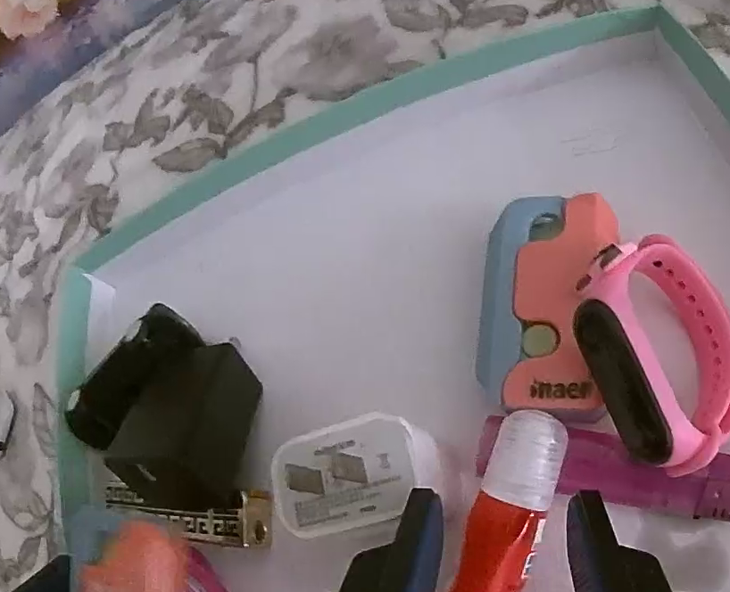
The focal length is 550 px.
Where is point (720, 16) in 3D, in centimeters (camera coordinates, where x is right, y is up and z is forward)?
(15.4, 13.9, 19.4)

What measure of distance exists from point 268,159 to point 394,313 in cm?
8.9

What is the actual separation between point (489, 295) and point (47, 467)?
0.25 metres

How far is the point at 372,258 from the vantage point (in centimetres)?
20.6

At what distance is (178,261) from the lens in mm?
253

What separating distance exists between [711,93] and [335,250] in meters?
0.15

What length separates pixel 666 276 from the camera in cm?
14.4

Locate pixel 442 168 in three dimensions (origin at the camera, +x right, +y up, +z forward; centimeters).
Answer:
(2.9, 5.0, 21.0)

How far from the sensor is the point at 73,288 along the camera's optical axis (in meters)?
0.25

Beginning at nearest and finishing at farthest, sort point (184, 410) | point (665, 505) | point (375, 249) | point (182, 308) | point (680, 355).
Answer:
point (665, 505) → point (680, 355) → point (184, 410) → point (375, 249) → point (182, 308)

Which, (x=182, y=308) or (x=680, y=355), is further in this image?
(x=182, y=308)

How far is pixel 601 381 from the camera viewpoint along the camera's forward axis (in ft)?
0.41

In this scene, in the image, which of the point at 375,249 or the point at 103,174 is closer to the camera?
the point at 375,249

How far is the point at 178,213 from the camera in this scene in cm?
24.1

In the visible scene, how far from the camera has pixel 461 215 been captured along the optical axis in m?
0.20

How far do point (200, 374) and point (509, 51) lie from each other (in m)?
0.16

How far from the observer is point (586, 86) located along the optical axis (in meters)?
0.20

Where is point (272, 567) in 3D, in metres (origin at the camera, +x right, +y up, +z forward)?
(-0.037, -0.093, 0.176)

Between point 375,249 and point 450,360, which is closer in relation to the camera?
point 450,360

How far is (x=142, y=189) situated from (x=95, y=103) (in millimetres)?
160

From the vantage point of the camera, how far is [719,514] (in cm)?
11.6

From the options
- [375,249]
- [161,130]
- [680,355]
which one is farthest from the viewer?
[161,130]

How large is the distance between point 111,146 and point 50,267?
88 mm
